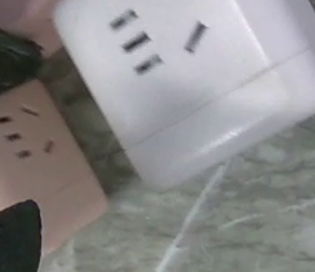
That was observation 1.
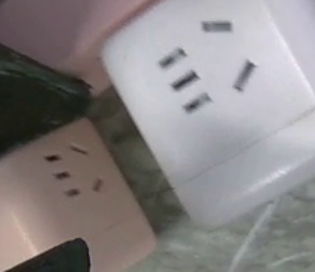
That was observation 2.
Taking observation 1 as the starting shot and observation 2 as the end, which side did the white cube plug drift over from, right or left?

left

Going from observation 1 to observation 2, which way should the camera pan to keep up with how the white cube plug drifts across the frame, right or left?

right

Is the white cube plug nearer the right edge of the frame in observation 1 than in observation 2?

no

